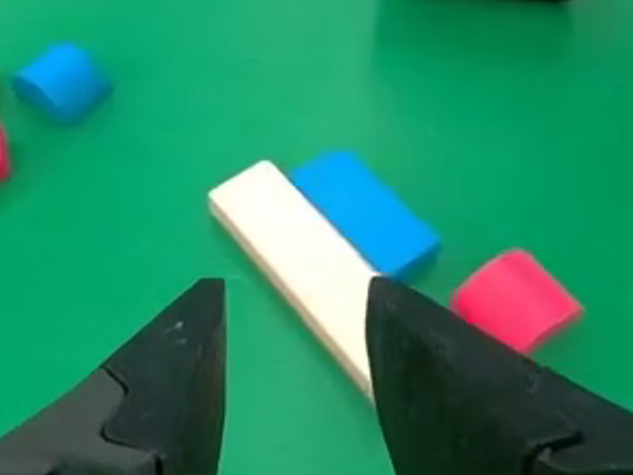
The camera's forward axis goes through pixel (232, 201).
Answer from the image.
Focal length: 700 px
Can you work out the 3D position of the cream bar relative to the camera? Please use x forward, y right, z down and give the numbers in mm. (260, 22, 23)
